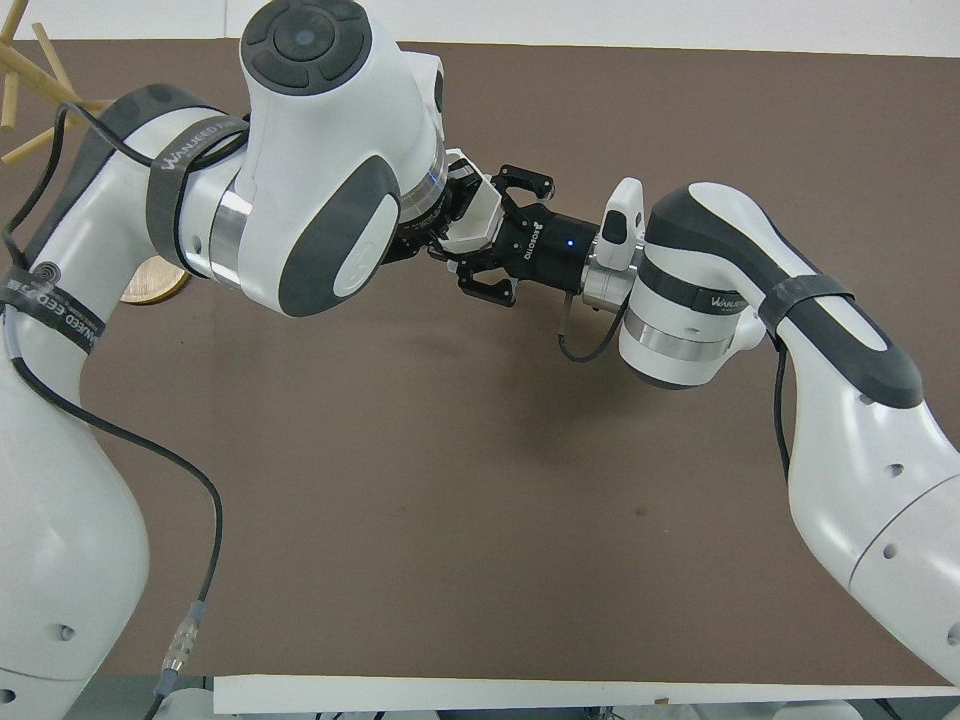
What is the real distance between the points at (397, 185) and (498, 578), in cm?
55.5
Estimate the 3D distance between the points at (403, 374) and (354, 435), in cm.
9.6
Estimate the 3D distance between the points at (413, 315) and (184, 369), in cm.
29.1
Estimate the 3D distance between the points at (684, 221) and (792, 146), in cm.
44.9
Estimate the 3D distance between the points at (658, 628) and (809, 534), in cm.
43.1
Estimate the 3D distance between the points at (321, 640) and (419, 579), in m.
0.136
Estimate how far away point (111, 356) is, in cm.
84.9
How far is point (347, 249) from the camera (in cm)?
39.3
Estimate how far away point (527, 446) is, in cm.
84.1
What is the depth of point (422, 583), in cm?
83.3
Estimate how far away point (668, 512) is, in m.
0.841
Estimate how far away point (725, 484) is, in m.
0.843
